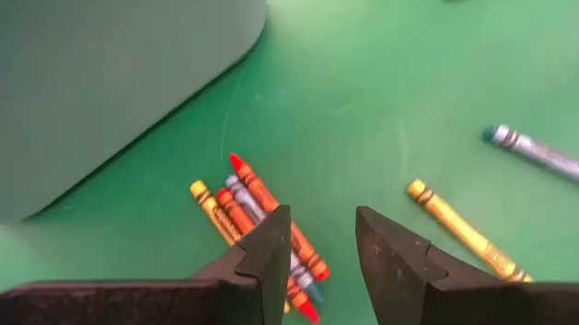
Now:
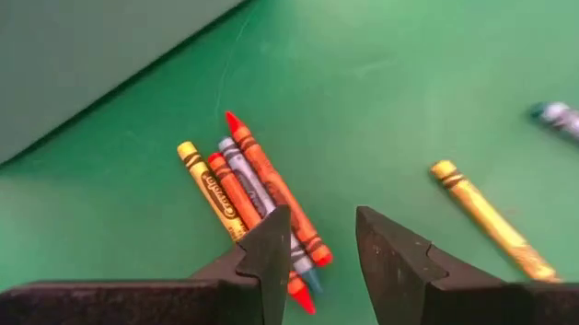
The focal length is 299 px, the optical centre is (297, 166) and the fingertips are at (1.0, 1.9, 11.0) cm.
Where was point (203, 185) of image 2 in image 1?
[215, 218]
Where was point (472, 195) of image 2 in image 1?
[443, 209]
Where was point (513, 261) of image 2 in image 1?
[486, 265]
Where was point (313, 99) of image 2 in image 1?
[303, 138]
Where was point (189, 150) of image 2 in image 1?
[200, 188]
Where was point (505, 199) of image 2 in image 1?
[472, 210]
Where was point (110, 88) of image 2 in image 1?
[131, 140]
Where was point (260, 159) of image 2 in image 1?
[261, 192]
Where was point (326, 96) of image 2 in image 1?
[313, 134]
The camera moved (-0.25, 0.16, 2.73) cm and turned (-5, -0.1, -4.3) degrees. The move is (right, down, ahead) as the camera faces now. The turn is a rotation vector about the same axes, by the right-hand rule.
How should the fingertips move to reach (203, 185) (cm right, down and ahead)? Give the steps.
Match in image 1: (215, 218)
Lens distortion: small, but there's too little parallax to triangulate reliably
Depth ≈ 15.2 cm
Right of the camera = (x - centre x) * depth / focal length = (203 - 297) * 15.2 / 299 = -4.8 cm
Down from the camera = (y - centre y) * depth / focal length = (185 - 166) * 15.2 / 299 = 1.0 cm
Offset = (right, down, depth) - fingertips = (-4.8, 1.0, 15.2) - (1.0, 1.9, 11.0) = (-5.8, -0.9, 4.2) cm
Between the fingers? no
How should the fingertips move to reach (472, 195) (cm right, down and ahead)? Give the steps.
Match in image 1: (443, 209)
Lens distortion: small
Without the rotation = (443, 209) rotated by (5, 0.1, 4.3) degrees = (440, 193)
Parallax in x = 440 - 472 = -32 px
Pixels from centre = 440 - 297 = 143 px
Depth = (focal length * move right - pixels from centre * move ahead) / parallax = (299 * (-0.25) - 143 * 2.73) / (-32) = (-74.75 - 390.39) / (-32) = -465.14 / (-32) = 14.5 cm
Right of the camera = (x - centre x) * depth / focal length = (472 - 297) * 14.5 / 299 = 8.5 cm
Down from the camera = (y - centre y) * depth / focal length = (195 - 166) * 14.5 / 299 = 1.4 cm
Offset = (right, down, depth) - fingertips = (8.5, 1.4, 14.5) - (1.0, 1.9, 11.0) = (7.5, -0.5, 3.5) cm
Between the fingers? no
